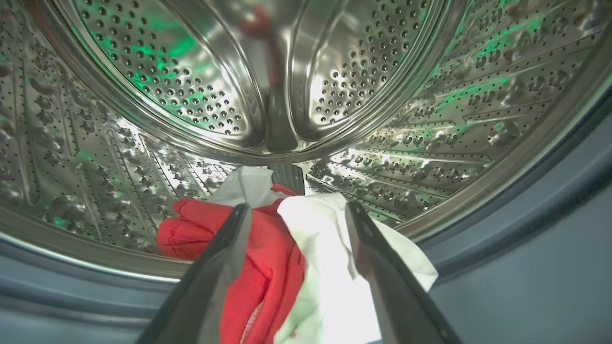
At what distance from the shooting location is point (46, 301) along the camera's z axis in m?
0.12

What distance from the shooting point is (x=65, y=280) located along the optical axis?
0.439 feet

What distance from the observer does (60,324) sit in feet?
0.39

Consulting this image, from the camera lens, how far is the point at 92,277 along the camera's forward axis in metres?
0.15

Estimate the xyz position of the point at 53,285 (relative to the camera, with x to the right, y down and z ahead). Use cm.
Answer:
(-14.6, 6.5, 12.8)

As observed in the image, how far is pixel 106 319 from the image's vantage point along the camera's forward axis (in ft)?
0.45

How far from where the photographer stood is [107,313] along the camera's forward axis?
138 millimetres

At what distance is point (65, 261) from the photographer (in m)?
0.14

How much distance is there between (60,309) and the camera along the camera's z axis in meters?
0.12

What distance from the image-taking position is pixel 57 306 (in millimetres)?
123
